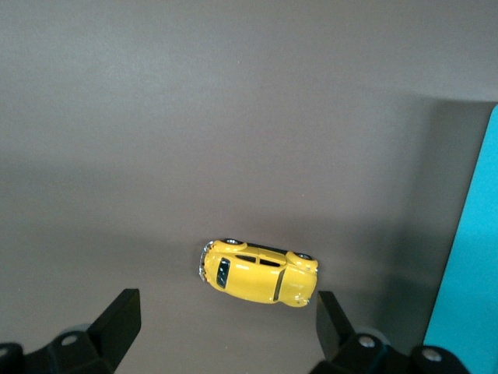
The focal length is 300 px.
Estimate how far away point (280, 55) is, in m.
0.27
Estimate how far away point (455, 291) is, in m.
0.26
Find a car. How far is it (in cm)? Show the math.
Pixel: (257, 273)
Edges: (252, 301), (263, 247)
Span in pixels = sqrt((263 - 252)**2 + (301 - 247)**2) = 55 px
Real span ~ 4.9 cm
Depth = focal length * real span / span in pixels = 300 * 4.9 / 55 = 26.7 cm
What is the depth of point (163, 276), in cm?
29.7
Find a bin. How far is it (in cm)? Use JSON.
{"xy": [470, 280], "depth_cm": 24.9}
